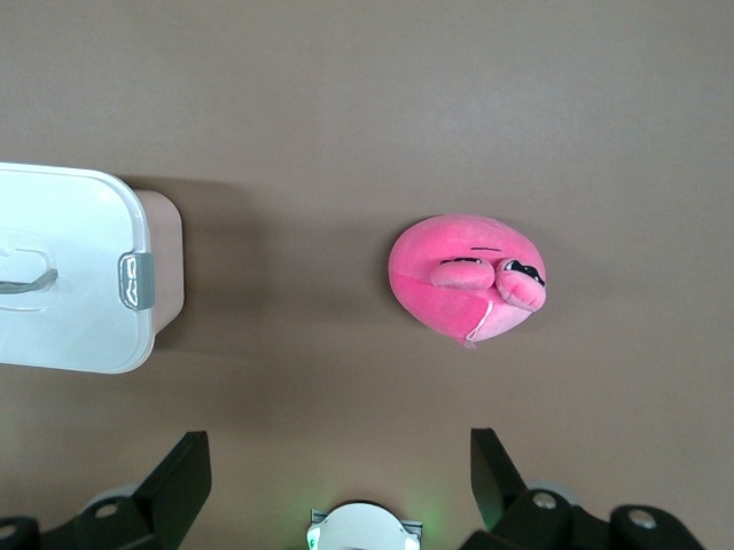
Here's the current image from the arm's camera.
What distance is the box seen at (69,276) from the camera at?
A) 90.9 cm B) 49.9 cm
B)
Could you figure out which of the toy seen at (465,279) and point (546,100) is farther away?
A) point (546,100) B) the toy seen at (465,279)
A)
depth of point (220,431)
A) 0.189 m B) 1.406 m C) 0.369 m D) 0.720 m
D)
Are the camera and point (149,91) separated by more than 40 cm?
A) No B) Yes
B)
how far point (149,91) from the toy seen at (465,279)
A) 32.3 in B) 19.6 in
B)
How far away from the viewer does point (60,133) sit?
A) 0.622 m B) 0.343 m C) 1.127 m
A)
